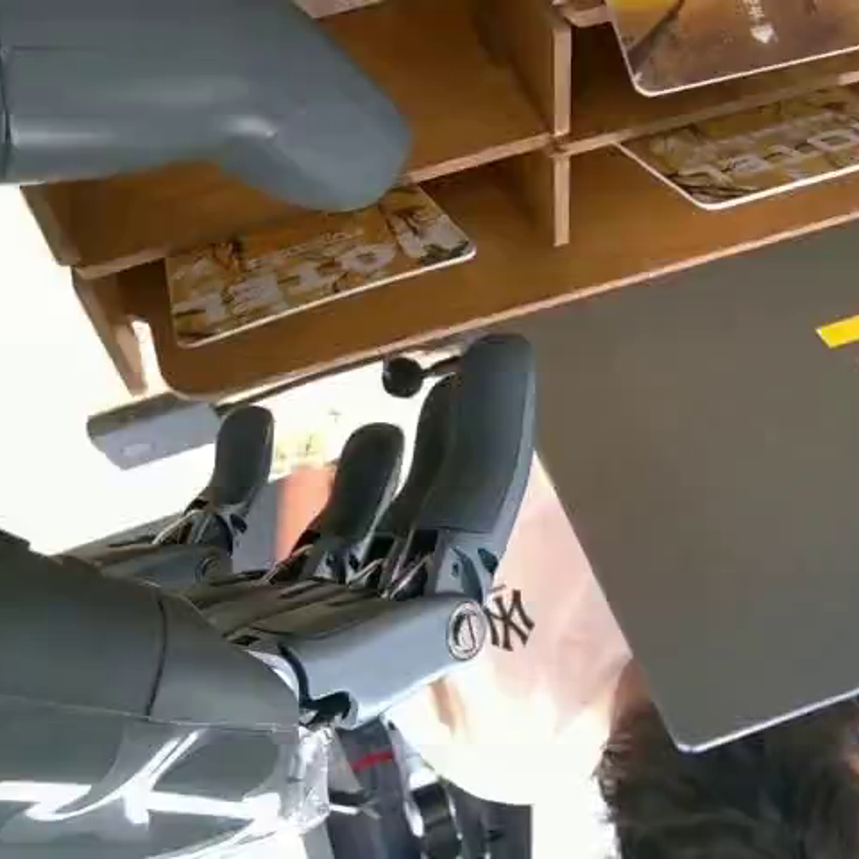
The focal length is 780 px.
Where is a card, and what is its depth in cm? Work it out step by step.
Pixel: (308, 260)
Edges: (173, 303), (450, 218)
Span in the image = sqrt((450 - 173)^2 + (303 - 218)^2) = 290 px
Physical span ≈ 6.0 cm
Depth = focal length * physical span / span in the image = 780 * 6.0 / 290 = 16.1 cm
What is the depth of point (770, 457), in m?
0.320
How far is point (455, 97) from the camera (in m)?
0.171
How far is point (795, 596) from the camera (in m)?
0.285
